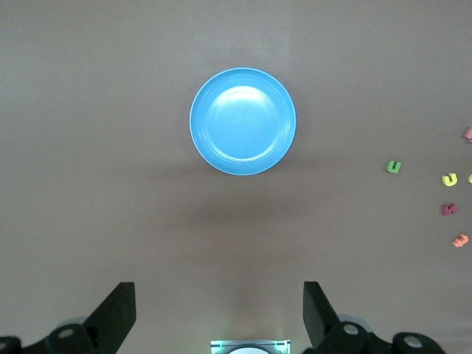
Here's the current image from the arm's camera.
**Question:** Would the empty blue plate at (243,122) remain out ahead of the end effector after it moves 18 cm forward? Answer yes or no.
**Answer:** yes

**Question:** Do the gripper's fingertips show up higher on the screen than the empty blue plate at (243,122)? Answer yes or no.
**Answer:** no

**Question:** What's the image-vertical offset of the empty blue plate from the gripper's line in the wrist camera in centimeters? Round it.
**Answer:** up: 14

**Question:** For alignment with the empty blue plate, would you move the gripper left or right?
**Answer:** right

